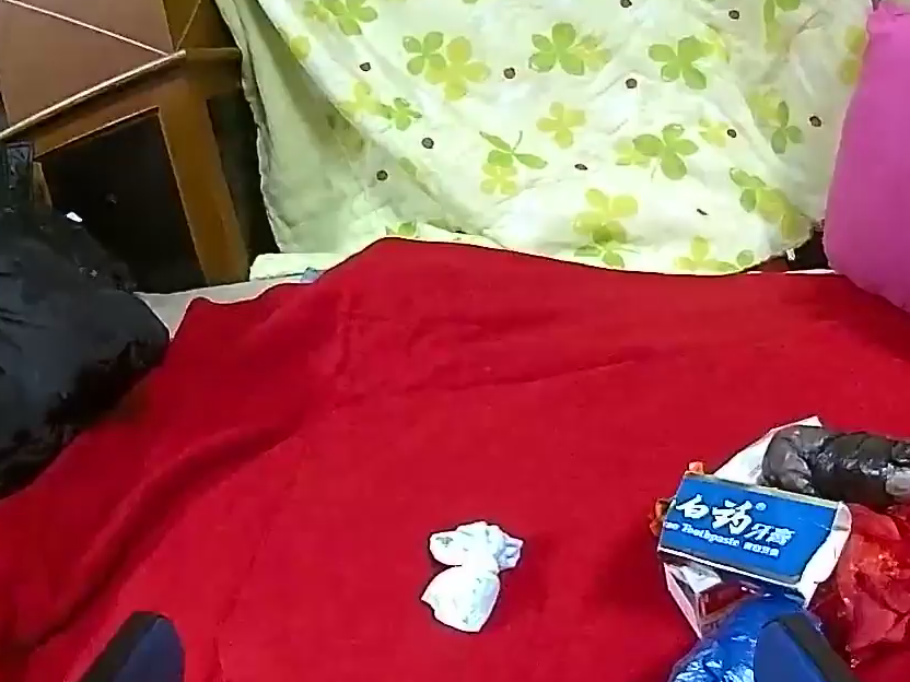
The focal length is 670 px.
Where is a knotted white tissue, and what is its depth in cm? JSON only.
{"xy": [475, 551], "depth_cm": 43.4}
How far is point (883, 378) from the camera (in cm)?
53.6
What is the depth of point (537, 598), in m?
0.416
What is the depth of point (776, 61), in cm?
83.7
